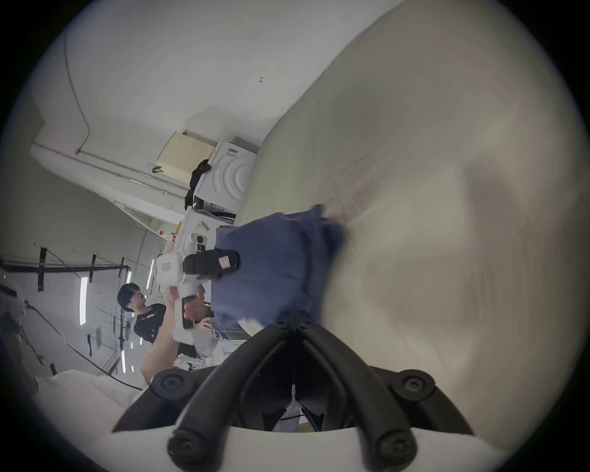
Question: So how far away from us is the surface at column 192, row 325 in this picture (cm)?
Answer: It's roughly 30.4 centimeters from the lens.

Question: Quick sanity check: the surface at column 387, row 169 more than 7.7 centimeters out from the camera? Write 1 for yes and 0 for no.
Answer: 1

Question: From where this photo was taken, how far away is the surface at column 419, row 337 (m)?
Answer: Approximately 0.090 meters.

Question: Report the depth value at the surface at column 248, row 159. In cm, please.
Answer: 130.2 centimeters.

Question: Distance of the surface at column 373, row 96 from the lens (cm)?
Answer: 20.3 centimeters.

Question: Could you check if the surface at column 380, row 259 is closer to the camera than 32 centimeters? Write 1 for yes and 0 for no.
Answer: 1

